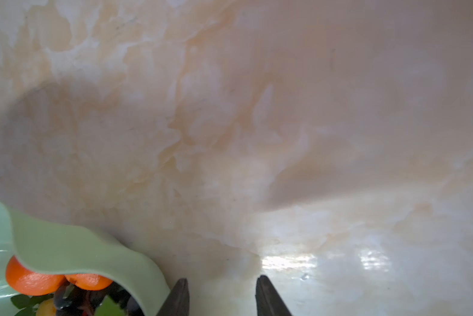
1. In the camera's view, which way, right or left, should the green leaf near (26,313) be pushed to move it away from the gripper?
left
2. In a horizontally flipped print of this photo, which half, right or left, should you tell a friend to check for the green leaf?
right
